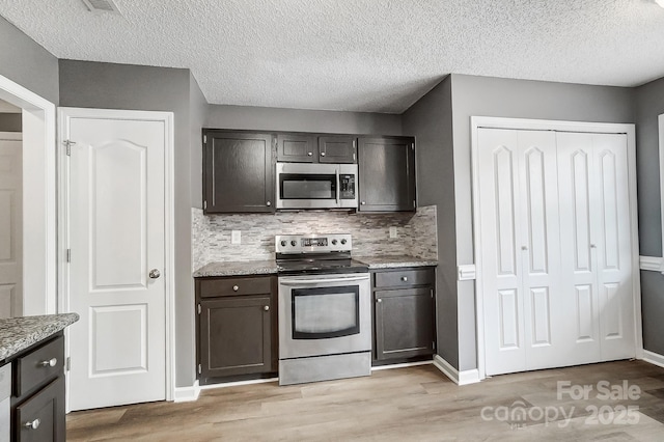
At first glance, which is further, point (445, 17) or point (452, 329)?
point (452, 329)

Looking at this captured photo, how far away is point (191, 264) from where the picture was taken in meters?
2.52

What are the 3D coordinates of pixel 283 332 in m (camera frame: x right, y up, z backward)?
(-0.41, -0.94, -2.71)

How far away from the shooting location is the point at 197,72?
8.57 feet

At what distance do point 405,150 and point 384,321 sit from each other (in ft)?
5.67

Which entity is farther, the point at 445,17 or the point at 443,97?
the point at 443,97

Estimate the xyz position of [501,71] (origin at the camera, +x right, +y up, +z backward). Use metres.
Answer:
(1.41, 1.25, -2.69)

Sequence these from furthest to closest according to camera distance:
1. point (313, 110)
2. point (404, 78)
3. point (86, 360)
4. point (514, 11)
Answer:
1. point (313, 110)
2. point (404, 78)
3. point (86, 360)
4. point (514, 11)

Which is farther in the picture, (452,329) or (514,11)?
(452,329)

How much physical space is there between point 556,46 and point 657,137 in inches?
59.0

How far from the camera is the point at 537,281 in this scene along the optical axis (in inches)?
111

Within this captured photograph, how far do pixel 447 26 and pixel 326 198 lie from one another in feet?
5.73

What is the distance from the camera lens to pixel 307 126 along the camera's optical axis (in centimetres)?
354

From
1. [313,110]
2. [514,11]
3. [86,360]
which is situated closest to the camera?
[514,11]

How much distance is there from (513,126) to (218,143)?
2.63m

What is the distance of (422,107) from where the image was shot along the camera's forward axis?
10.6ft

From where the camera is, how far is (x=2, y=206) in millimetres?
2598

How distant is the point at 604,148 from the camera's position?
2.99 m

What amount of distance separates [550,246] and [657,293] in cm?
109

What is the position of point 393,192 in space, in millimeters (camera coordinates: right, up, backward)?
(644, 298, -3369)

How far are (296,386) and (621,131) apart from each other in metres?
3.75

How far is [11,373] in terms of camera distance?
1099 mm

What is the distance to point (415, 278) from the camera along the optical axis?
9.77 feet
